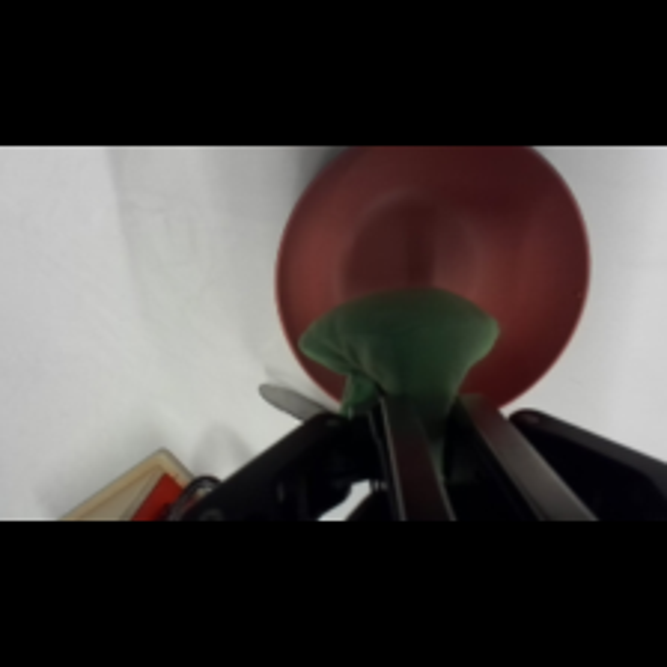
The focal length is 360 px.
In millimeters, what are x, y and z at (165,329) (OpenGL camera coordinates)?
(-133, 7, -282)

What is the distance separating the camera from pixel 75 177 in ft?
0.823

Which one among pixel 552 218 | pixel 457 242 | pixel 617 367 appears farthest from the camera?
pixel 617 367

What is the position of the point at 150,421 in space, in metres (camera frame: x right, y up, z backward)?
(-0.158, -0.072, -0.308)

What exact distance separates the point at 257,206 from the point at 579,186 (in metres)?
0.215

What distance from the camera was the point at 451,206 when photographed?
0.238 metres

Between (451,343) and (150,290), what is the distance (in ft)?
0.771

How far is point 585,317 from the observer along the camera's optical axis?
0.859ft

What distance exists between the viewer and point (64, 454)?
322 mm

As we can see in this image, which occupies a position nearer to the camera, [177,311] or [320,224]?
[320,224]

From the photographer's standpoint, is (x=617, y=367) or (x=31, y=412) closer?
(x=617, y=367)

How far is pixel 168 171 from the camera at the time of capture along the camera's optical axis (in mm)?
247

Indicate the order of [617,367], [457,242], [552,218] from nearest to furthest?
1. [552,218]
2. [457,242]
3. [617,367]

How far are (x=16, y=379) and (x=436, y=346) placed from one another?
352 mm

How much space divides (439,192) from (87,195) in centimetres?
24.3

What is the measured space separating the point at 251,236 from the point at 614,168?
244 millimetres

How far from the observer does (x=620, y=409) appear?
0.282m

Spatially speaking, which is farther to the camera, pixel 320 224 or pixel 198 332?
pixel 198 332

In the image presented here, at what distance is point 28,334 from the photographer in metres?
0.289

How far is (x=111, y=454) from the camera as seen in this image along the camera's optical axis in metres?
0.320

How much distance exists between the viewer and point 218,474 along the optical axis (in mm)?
321

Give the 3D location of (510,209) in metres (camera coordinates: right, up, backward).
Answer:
(0.108, 0.079, -0.222)

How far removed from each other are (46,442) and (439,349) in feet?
1.188
